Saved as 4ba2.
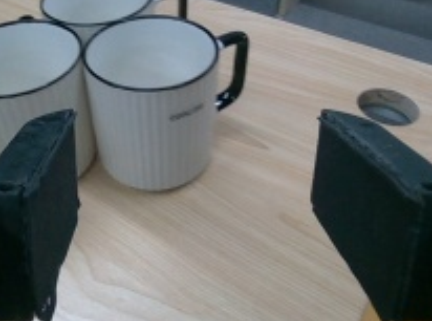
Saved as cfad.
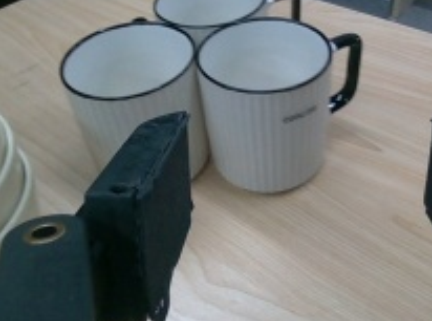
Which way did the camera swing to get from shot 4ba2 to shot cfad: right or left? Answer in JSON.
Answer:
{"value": "left"}
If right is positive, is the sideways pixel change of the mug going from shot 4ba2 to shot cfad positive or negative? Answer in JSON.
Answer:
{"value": "positive"}
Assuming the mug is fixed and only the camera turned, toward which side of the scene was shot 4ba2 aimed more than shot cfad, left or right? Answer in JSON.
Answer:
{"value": "right"}
